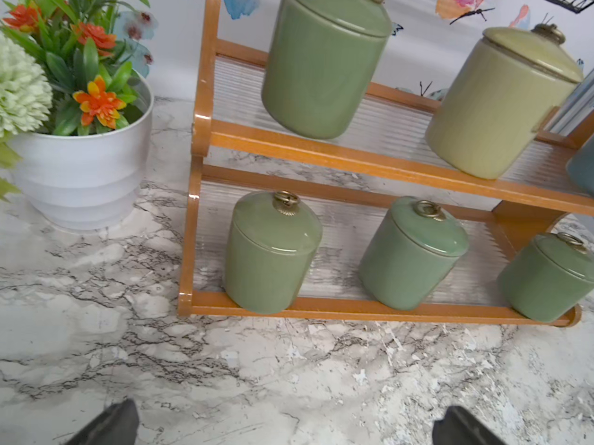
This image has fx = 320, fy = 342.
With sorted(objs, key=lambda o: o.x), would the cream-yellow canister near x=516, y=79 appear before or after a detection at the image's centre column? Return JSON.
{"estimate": "after"}
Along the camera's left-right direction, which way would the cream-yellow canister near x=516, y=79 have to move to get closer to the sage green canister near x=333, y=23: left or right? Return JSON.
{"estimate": "left"}
